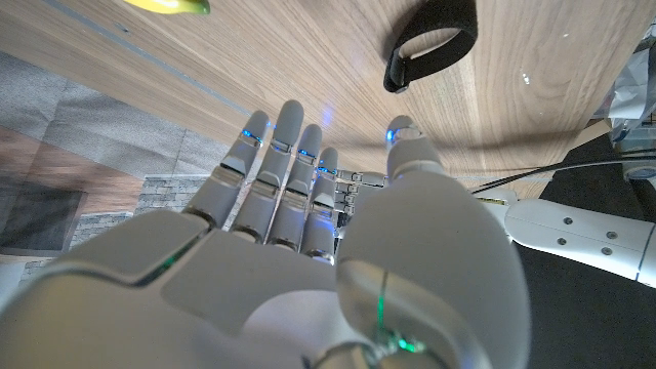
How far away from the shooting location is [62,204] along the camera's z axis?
443 millimetres

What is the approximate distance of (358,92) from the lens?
0.303m

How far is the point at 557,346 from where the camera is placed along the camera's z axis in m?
1.241

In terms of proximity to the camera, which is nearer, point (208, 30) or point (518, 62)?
point (518, 62)

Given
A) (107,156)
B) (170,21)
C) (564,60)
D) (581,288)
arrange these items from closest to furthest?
(564,60)
(170,21)
(107,156)
(581,288)

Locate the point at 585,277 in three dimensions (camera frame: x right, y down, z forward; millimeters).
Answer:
(1425, 437, 1235)

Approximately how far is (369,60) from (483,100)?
14.9 centimetres

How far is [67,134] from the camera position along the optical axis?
445 millimetres

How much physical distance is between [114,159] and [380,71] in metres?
0.582

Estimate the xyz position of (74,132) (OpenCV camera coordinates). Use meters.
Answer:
(-0.494, -0.106, 0.451)

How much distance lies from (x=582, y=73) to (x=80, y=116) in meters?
0.771

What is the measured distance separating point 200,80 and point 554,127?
501 millimetres

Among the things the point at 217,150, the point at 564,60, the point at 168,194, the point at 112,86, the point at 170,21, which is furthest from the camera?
the point at 217,150

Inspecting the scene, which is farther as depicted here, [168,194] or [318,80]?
[168,194]

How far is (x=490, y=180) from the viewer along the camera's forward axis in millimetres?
548

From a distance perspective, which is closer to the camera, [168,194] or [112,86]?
[112,86]

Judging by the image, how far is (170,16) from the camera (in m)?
0.236

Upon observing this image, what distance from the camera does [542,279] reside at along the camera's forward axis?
4.406 ft

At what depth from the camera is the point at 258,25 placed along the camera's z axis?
0.740ft

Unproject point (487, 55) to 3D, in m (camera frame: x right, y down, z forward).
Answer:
(0.153, -0.116, 0.211)

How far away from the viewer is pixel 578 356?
1.187 meters

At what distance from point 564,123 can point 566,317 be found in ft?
5.176

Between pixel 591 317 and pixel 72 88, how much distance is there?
2.188m
